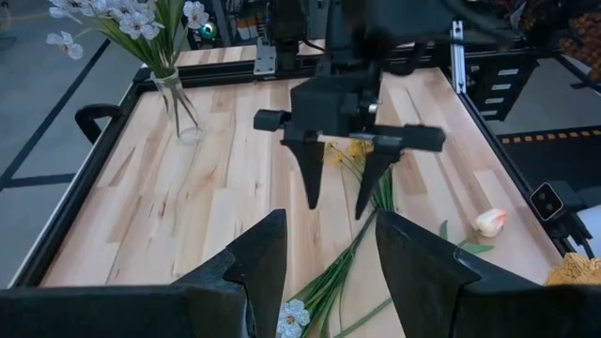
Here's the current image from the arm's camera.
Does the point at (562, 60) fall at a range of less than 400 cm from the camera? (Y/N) Y
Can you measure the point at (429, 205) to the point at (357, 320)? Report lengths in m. 0.212 m
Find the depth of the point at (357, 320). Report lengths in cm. 37.1 cm
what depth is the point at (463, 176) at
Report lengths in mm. 508 mm
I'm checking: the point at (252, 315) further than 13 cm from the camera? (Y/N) N
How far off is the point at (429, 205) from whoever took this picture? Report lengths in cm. 47.4 cm
